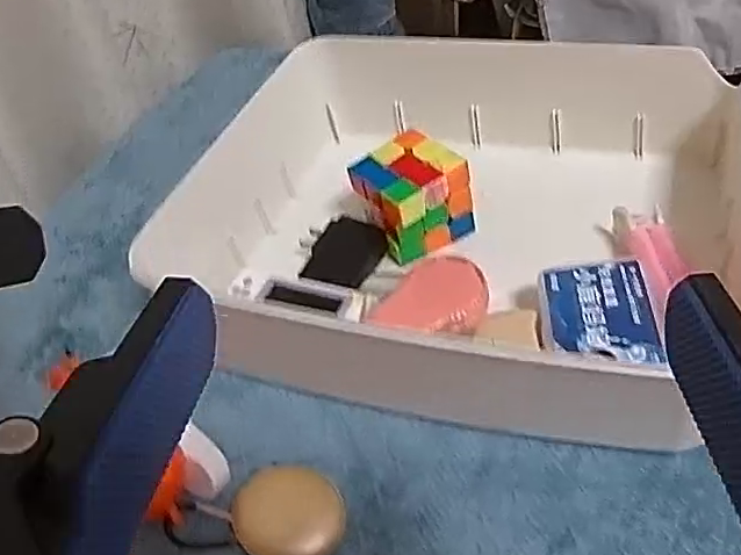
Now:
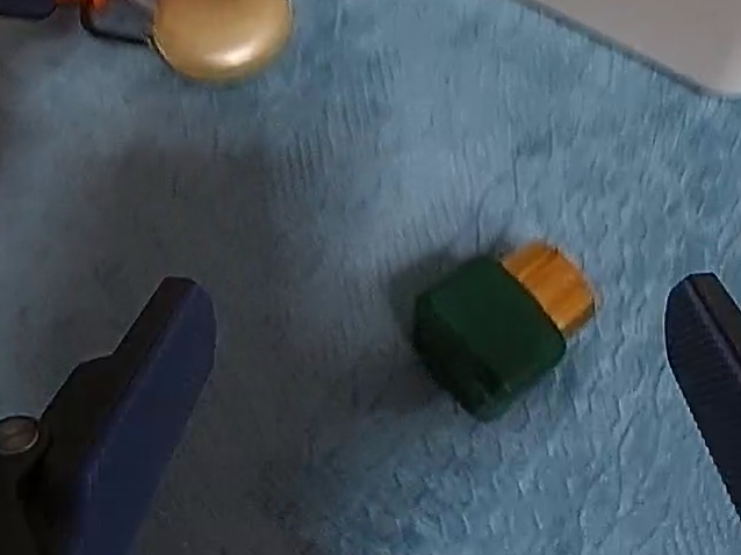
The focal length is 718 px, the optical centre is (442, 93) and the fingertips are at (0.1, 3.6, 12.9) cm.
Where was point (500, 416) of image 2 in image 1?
out of view
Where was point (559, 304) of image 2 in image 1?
out of view
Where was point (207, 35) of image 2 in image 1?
[282, 531]
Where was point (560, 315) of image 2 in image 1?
out of view
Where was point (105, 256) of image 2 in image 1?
out of view
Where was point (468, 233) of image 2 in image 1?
out of view
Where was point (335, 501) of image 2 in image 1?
out of view
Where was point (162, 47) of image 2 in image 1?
[246, 548]
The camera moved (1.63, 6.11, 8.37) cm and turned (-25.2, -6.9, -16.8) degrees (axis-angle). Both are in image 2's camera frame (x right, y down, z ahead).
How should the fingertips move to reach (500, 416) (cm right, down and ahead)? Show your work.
Same point in image 1: out of view, so can't triangulate
Depth ≈ 19.0 cm
Right of the camera ≈ 1.6 cm
Down from the camera ≈ 9.2 cm
From the fingertips = (right, down, depth) − fingertips = (1.6, 9.2, 19.0) − (0.1, 3.6, 12.9) = (1.5, 5.6, 6.1) cm
Would closing now pinch that exact spot? no
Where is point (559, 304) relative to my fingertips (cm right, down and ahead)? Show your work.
Same point in image 1: out of view, so can't triangulate
Depth ≈ 18.0 cm
Right of the camera ≈ 3.0 cm
Down from the camera ≈ 5.5 cm
From the fingertips = (right, down, depth) − fingertips = (3.0, 5.5, 18.0) − (0.1, 3.6, 12.9) = (2.9, 1.9, 5.1) cm
Would closing now pinch that exact spot? no
